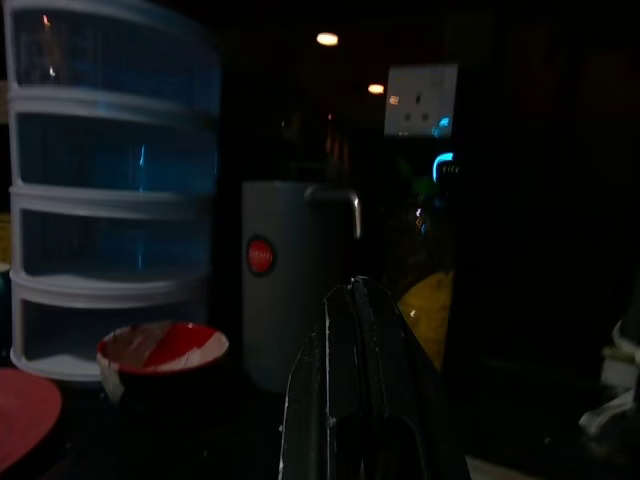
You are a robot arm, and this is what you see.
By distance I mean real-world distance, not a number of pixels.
pixel (39, 143) → pixel (3, 464) length - 330 mm.
pixel (302, 353) depth - 82 mm.
pixel (3, 464) or pixel (39, 143) nearer camera - Pixel (3, 464).
pixel (340, 372) vs pixel (73, 355) nearer - Pixel (340, 372).
pixel (256, 196) distance from viewpoint - 461 mm.
estimated depth of pixel (84, 373) - 447 mm.
line length pixel (302, 353) to pixel (73, 355) - 505 mm.
